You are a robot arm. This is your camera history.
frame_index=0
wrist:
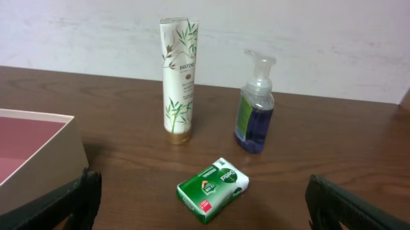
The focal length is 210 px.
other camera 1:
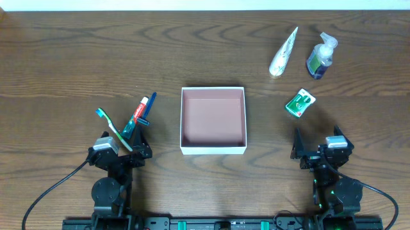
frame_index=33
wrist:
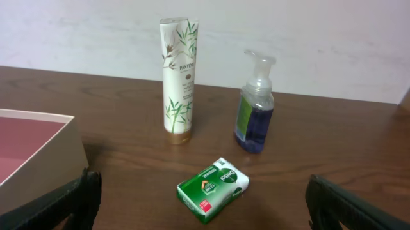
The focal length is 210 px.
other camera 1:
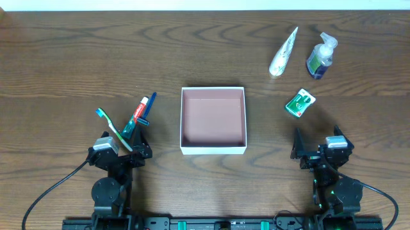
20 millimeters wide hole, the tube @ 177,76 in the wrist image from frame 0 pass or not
Nope.
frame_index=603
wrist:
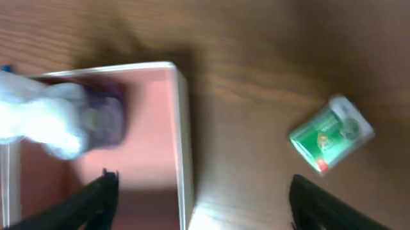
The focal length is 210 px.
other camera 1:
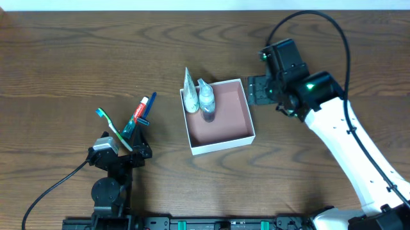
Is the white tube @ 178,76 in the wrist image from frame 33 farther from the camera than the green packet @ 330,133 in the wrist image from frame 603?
Yep.
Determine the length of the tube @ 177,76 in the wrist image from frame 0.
210 millimeters.
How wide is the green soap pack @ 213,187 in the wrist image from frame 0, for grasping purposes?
53 millimeters.
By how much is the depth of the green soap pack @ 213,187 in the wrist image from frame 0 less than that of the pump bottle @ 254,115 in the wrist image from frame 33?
70 millimeters.
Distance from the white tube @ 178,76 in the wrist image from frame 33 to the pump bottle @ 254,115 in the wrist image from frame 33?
136 millimeters.
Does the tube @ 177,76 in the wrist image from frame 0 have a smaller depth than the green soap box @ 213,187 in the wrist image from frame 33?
Nope.
